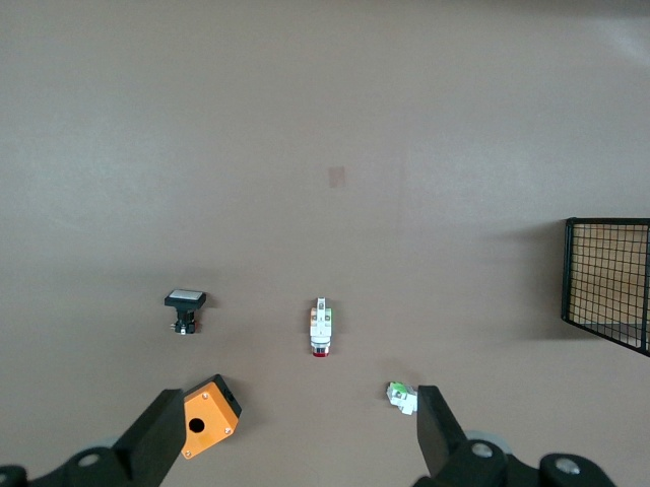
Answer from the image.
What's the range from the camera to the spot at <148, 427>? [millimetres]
Maybe 121 mm.
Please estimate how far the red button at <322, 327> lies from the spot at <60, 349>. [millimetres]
They're about 399 mm apart.
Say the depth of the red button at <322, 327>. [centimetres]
Roughly 55.5 cm from the viewpoint.
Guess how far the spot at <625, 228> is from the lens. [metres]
Estimated at 0.523 m.
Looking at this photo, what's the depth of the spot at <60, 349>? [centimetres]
58.7 cm, roughly.
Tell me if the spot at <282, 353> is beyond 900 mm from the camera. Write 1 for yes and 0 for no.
0
